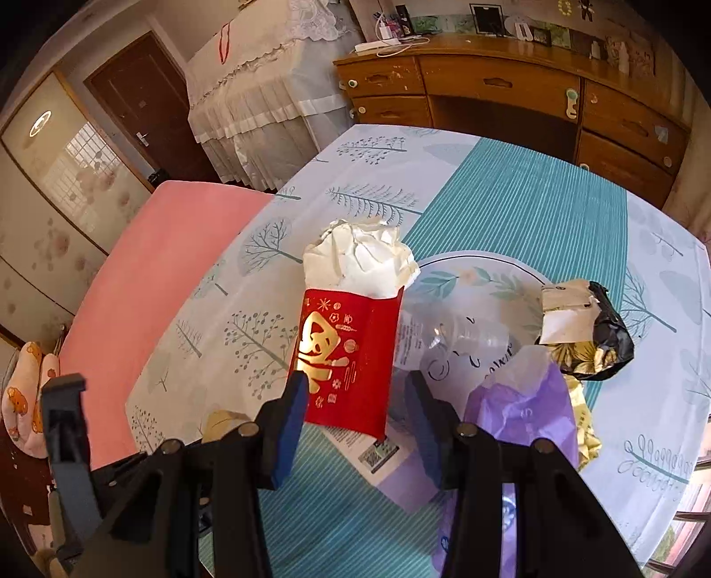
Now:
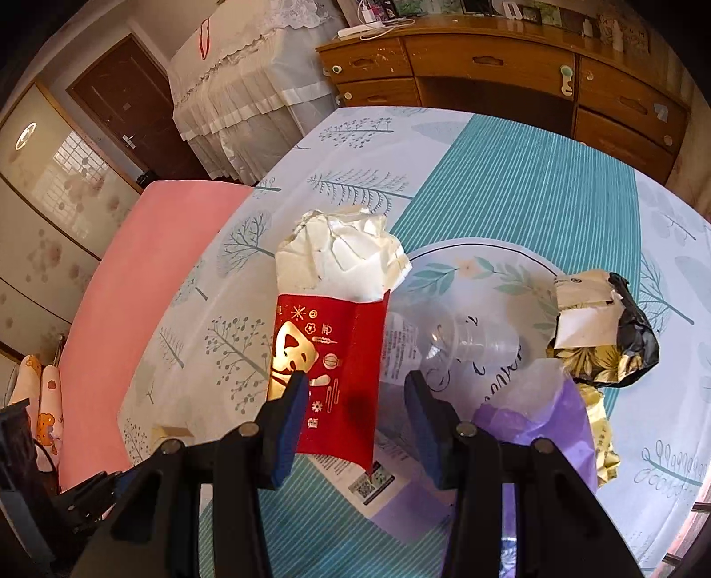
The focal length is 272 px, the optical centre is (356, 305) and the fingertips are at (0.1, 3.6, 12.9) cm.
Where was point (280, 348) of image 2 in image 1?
[307, 333]
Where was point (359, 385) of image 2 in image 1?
[373, 367]
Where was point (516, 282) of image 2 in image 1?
[510, 290]
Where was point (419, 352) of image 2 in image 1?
[423, 344]
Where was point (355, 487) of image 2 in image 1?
[364, 457]
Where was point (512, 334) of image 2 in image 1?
[503, 331]
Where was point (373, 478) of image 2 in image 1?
[380, 448]
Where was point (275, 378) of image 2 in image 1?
[301, 359]
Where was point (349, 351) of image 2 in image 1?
[365, 339]
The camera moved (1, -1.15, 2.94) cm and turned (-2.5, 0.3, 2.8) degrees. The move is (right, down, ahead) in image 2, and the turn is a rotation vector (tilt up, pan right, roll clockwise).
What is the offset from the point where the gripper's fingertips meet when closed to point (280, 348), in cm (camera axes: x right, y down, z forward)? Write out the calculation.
Same point in image 1: (307, 333)
Lens distortion: small
With the camera's turn undone = (307, 333) rotated by (2.5, -0.3, -2.8) degrees = (307, 323)
Parallax in x = 307 − 280 = 27 px
Pixels from centre = 307 − 356 = -49 px
Depth = (focal length × move right − pixels from centre × move ahead) / parallax = (272 × 1 − (-49) × 2.94) / 27 = (272 − (-144.06)) / 27 = 416.06 / 27 = 15.4 cm
Right of the camera ≈ -4.5 cm
Down from the camera ≈ 2.5 cm
Offset = (right, down, depth) − fingertips = (-4.5, 2.5, 15.4) − (0.1, 3.6, 12.9) = (-4.6, -1.1, 2.5) cm
Between the fingers? no
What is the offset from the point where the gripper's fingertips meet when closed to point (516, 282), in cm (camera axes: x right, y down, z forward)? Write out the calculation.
Same point in image 1: (510, 290)
Lens distortion: too large to triangulate
Depth by eye ≈ 17.5 cm
Right of the camera ≈ 11.8 cm
Down from the camera ≈ -1.7 cm
Offset = (right, down, depth) − fingertips = (11.8, -1.7, 17.5) − (0.1, 3.6, 12.9) = (11.7, -5.3, 4.6) cm
Between the fingers? no
